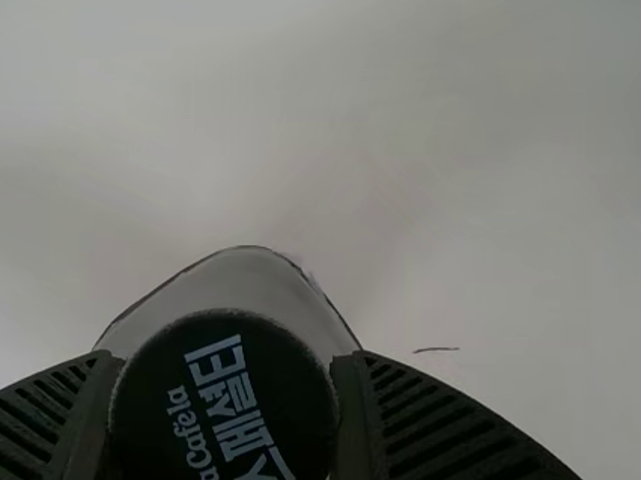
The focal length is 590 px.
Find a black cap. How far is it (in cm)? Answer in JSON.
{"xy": [223, 405], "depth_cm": 10.1}
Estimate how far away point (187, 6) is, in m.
0.287
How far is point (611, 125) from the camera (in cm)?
30.0
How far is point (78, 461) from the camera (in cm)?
9.1
